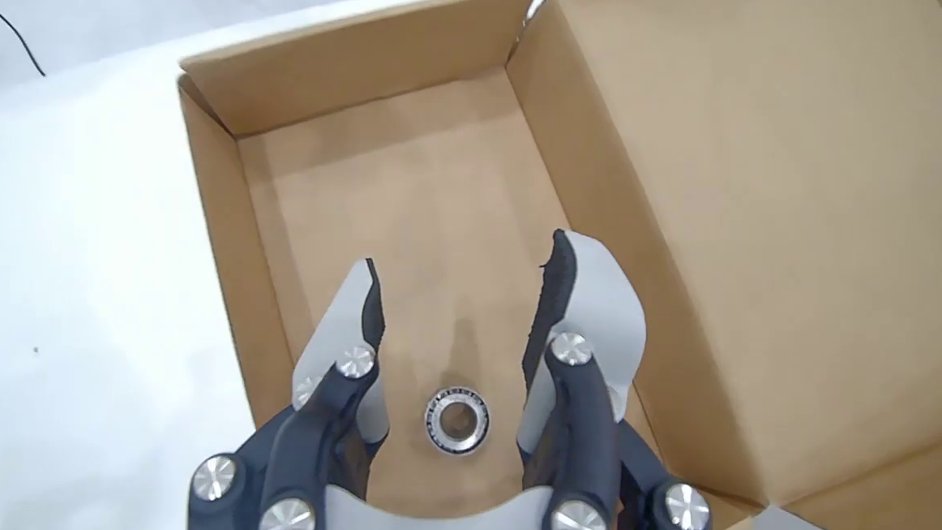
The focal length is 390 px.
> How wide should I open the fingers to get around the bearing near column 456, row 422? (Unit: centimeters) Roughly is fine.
4 cm
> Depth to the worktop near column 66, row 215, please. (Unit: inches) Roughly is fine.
10 in
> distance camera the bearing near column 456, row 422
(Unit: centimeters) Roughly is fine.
22 cm
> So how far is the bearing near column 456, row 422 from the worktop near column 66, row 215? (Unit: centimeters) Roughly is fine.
29 cm
